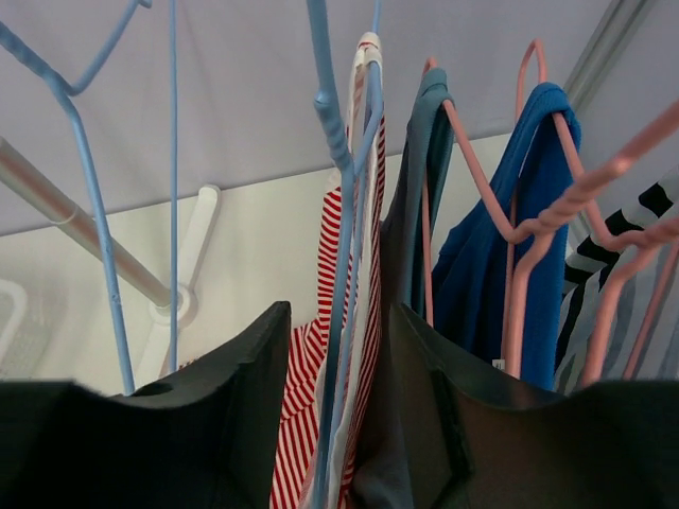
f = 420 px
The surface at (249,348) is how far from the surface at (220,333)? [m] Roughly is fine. That's roughly 0.47 meters.
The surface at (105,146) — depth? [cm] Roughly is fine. It's roughly 52 centimeters from the lens.
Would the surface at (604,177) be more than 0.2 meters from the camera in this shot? No
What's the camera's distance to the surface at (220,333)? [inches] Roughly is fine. It's roughly 21 inches from the lens.
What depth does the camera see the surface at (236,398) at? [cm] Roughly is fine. About 8 centimeters from the camera.
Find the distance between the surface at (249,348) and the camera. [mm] About 99 millimeters.
